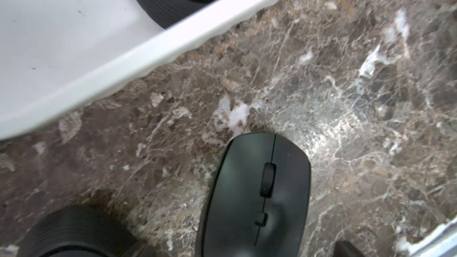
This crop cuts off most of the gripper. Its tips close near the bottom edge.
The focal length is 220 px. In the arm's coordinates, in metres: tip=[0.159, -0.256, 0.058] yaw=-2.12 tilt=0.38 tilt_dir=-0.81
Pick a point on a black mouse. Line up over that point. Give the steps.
Black mouse: at (254, 216)
Where the gripper would land: (239, 225)
Gap right in the picture ≈ 0.008 m
Gap up in the picture ≈ 0.004 m
Picture right, in the arm's axes = (cos(yaw), sin(yaw)) = (cos(-2.12), sin(-2.12)) = (-0.522, -0.853)
Picture up, in the arm's axes = (-sin(yaw), cos(yaw)) = (0.853, -0.522)
Move = gap right · picture right + gap up · picture up = 0.008 · (-0.522, -0.853) + 0.004 · (0.853, -0.522) = (-0.001, -0.009) m
New position = tip + move = (0.159, -0.256) + (-0.001, -0.009) = (0.158, -0.265) m
Length of the move = √((-0.001)² + (-0.009)²) = 0.009 m
Already lined up (within 0.02 m)? 0.009 < 0.02, so yes
